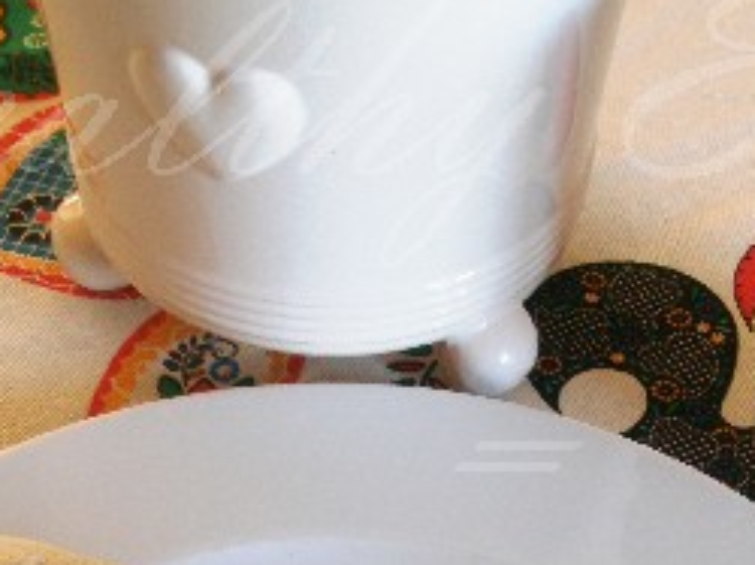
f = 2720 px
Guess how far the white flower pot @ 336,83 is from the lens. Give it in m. 0.521 m
